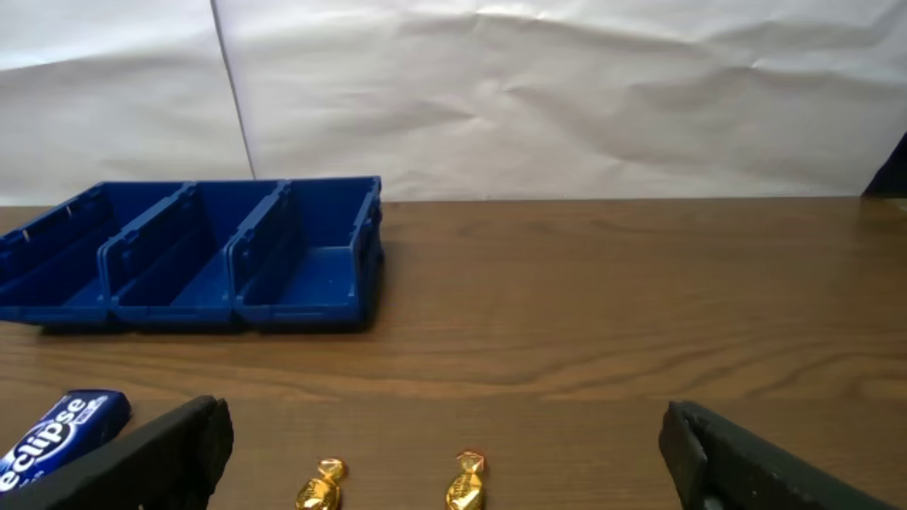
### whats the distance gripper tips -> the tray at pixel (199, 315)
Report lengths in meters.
0.335 meters.

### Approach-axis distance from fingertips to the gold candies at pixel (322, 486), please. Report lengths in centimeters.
9.5 centimeters.

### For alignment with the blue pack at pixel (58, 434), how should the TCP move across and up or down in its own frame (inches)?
9.3 inches to the left / 5.8 inches down.

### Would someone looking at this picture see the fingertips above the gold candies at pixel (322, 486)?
Yes.

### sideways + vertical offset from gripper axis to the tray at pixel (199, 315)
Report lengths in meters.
0.205 meters to the left / 0.140 meters down.

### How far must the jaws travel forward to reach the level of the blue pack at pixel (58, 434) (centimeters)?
11.4 centimeters.

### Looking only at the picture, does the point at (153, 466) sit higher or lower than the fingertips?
Lower.

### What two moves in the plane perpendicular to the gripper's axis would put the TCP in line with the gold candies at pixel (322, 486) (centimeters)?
7.5 centimeters to the left / 16.4 centimeters down.

